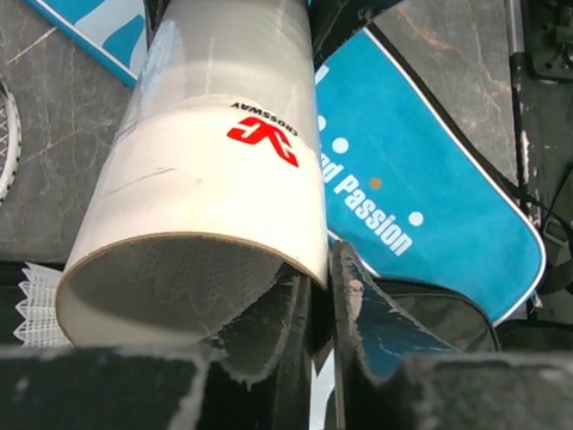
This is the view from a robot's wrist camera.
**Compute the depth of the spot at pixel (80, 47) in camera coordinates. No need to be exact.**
~16 inches

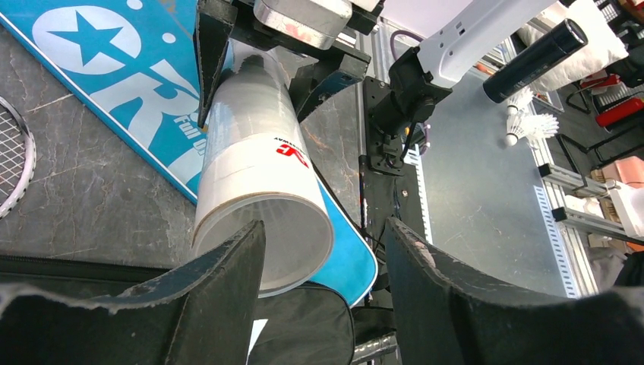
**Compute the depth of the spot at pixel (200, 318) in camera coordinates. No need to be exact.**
~3 inches

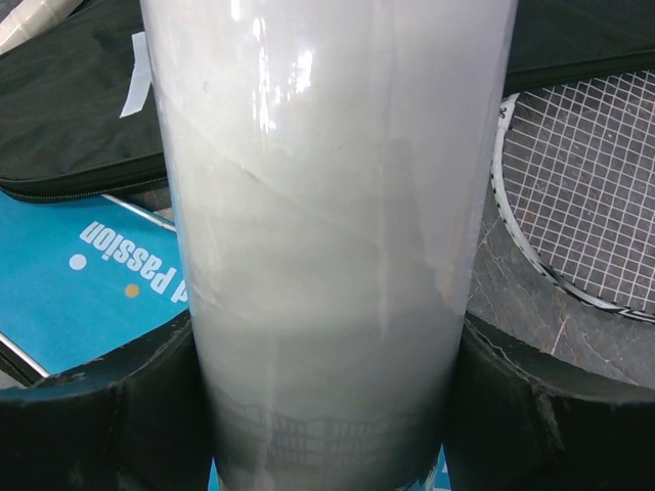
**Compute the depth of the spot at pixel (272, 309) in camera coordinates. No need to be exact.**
~3 inches

